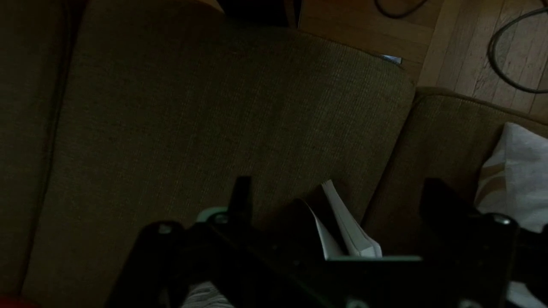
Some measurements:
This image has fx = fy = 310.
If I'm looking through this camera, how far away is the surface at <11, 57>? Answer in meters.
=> 0.500 meters
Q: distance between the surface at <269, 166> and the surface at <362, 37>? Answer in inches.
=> 22.6 inches
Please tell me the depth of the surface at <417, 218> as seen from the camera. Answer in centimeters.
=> 46.0 centimeters
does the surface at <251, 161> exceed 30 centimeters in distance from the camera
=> yes
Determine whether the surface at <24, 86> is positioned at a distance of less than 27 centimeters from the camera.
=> no
